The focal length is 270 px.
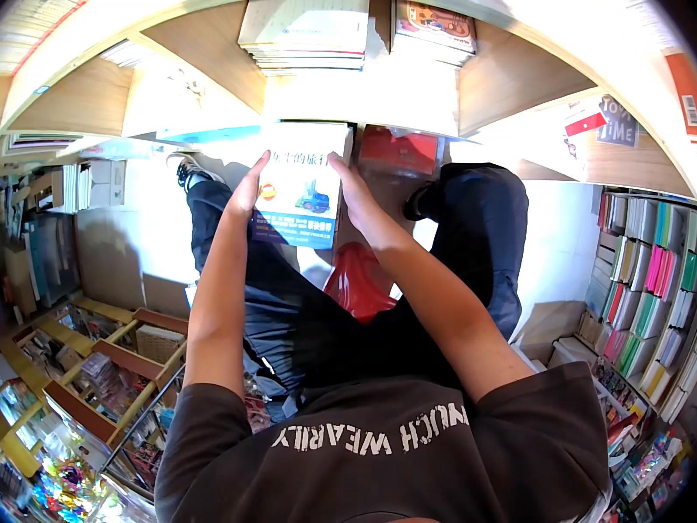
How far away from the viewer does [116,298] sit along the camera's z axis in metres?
1.088

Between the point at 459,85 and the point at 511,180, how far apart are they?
0.729ft

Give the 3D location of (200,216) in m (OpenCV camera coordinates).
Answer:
(-0.432, -0.135, 0.694)

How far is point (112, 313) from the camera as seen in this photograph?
3.015 feet

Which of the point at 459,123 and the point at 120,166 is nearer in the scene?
the point at 459,123

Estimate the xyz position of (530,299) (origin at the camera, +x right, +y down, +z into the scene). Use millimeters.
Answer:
(881, 177, 1069)

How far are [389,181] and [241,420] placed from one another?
84.2 cm

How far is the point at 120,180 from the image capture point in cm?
84.2

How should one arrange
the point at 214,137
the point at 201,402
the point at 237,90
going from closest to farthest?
the point at 201,402, the point at 237,90, the point at 214,137

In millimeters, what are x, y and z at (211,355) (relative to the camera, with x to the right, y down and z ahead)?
(-176, 123, 300)

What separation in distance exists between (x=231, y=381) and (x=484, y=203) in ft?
1.556

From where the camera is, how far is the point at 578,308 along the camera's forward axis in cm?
102.5

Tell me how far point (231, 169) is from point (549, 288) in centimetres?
152.1

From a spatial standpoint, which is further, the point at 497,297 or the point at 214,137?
the point at 214,137

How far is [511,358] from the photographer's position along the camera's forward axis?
251 millimetres

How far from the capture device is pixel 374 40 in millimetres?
401

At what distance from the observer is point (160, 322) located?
3.114 ft

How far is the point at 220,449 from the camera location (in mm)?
200

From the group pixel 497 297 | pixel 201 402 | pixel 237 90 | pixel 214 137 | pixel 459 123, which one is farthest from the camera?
pixel 214 137

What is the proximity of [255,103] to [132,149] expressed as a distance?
26.65 inches

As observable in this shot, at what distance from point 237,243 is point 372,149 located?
1.535 ft

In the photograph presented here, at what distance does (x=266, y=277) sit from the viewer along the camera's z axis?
0.558m
